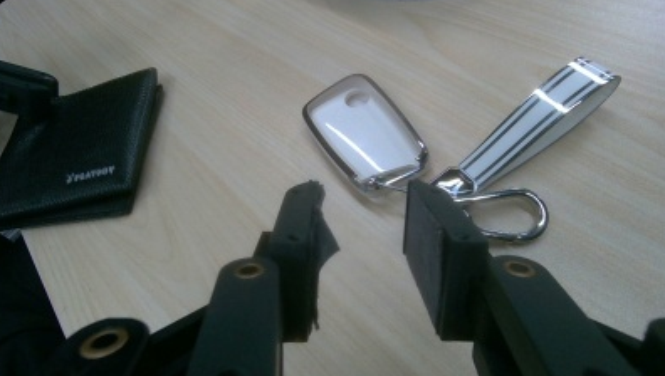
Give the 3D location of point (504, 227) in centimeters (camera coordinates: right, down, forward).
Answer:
(7.0, 1.6, 14.9)

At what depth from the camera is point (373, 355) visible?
0.460ft

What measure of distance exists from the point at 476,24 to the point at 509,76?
4.3 cm

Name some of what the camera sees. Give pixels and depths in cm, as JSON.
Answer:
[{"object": "clip", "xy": [501, 212], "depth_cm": 15.2}, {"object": "key fob", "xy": [365, 141], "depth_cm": 16.9}]

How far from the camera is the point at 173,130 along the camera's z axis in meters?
0.23

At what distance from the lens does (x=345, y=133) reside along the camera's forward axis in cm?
17.5

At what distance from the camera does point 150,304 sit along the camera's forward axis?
0.18m

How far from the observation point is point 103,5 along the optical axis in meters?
0.34

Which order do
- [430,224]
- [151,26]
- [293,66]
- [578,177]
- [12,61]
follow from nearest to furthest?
[430,224], [578,177], [293,66], [151,26], [12,61]

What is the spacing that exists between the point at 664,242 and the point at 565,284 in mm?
38

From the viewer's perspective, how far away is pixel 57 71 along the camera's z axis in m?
0.30

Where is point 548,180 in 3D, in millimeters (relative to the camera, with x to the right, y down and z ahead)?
(90, -3, 153)

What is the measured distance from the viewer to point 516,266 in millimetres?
69

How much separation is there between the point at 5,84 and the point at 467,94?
0.948 feet

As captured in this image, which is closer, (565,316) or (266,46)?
(565,316)

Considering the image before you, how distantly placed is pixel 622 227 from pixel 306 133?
0.476 feet

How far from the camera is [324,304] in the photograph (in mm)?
154

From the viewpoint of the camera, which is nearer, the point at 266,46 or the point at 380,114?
the point at 380,114
